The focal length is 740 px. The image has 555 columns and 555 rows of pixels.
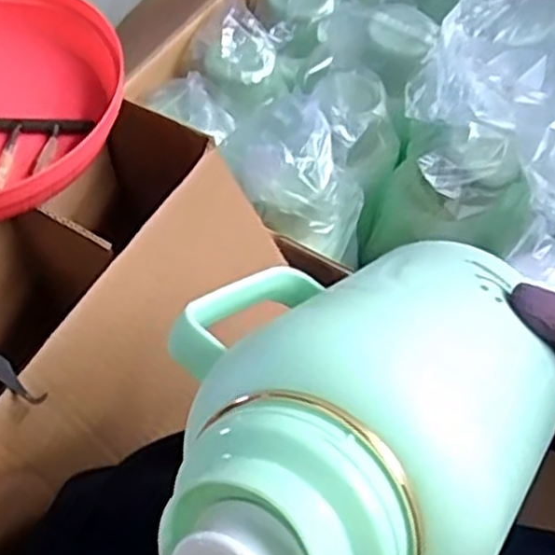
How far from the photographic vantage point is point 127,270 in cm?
49.0

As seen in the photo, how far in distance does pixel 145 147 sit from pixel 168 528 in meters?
0.41

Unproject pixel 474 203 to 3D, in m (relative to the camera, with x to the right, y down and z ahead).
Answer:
(0.192, -0.072, 0.741)

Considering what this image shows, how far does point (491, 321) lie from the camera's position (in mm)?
339

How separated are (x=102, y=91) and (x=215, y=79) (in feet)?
0.91

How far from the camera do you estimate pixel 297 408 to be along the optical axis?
0.807ft

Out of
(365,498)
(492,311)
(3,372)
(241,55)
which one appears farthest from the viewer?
(241,55)

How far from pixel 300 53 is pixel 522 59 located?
10.18 inches

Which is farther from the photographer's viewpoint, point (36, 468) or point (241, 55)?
point (241, 55)

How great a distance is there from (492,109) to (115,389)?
0.48m

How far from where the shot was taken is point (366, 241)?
0.86 m

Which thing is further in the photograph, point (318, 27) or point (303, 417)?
point (318, 27)

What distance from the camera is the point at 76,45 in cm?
57.0

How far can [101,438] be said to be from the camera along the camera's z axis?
0.48 metres

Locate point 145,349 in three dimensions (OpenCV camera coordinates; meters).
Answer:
(-0.090, 0.049, 0.503)

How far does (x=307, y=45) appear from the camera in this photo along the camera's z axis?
34.72 inches

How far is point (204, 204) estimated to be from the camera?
1.776 ft

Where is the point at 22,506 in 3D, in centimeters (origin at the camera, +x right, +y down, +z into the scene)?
(-15.1, 13.5, 43.6)

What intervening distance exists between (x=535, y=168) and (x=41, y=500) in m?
0.47

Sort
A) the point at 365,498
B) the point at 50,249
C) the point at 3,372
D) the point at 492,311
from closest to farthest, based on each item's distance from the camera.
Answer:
the point at 365,498
the point at 492,311
the point at 3,372
the point at 50,249

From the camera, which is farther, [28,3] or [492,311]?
[28,3]

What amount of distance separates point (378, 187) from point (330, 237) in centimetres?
10.7

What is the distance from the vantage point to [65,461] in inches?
17.98
